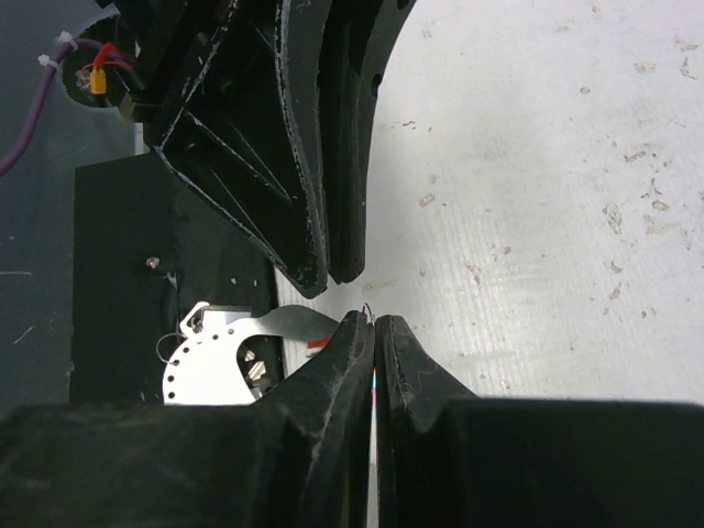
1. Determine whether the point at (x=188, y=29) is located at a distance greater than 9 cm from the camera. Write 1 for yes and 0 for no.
1
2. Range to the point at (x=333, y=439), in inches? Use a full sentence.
In this image, the depth of the point at (x=333, y=439) is roughly 2.6 in.
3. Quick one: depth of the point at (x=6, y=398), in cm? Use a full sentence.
The camera is separated from the point at (x=6, y=398) by 31.6 cm.
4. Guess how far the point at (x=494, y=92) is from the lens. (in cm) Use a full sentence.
The point at (x=494, y=92) sits 34.4 cm from the camera.
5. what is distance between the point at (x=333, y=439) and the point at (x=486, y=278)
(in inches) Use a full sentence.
A straight line from the point at (x=333, y=439) to the point at (x=486, y=278) would be 9.9 in long.
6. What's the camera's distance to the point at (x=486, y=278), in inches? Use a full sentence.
Looking through the camera, the point at (x=486, y=278) is about 11.8 in away.
